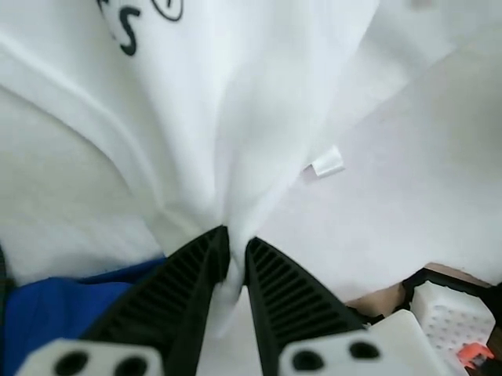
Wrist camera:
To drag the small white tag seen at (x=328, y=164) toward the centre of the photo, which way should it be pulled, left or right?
left
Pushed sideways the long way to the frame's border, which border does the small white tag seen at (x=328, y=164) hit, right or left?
left
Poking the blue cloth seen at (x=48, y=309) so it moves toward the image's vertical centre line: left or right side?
left
